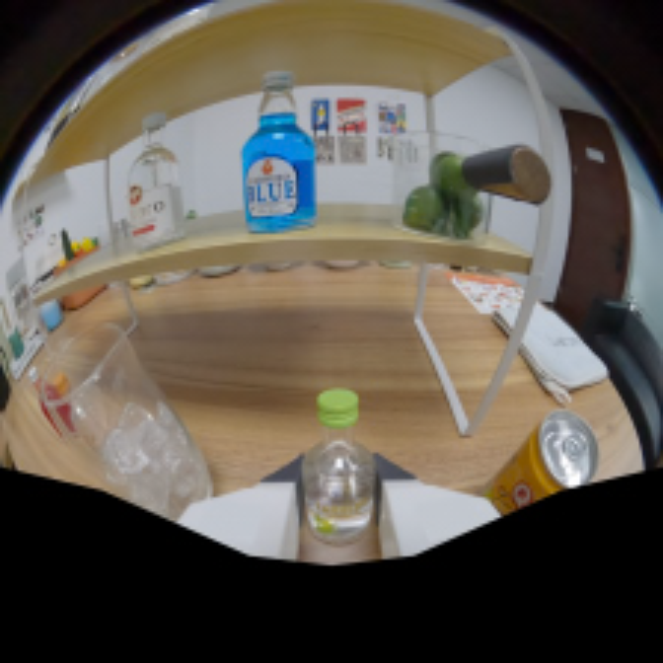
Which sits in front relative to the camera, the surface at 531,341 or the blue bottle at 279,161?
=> the blue bottle at 279,161
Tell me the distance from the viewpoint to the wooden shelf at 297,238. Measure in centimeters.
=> 10.9 centimeters
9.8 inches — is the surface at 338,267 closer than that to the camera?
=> no
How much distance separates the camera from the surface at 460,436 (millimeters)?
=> 193 millimeters
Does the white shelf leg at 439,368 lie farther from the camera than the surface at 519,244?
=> no
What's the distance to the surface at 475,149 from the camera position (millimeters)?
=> 80 millimeters
